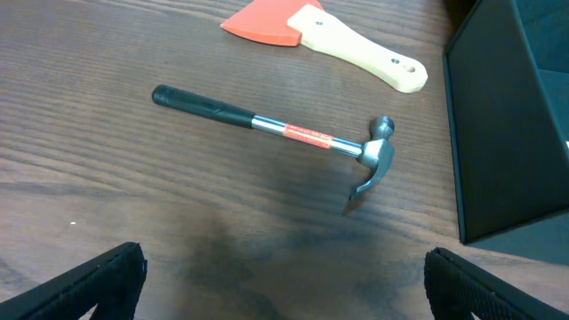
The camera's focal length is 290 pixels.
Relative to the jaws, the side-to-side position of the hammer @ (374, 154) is 6.0 cm to the right.
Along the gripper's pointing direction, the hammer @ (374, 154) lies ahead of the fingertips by 10.7 cm.
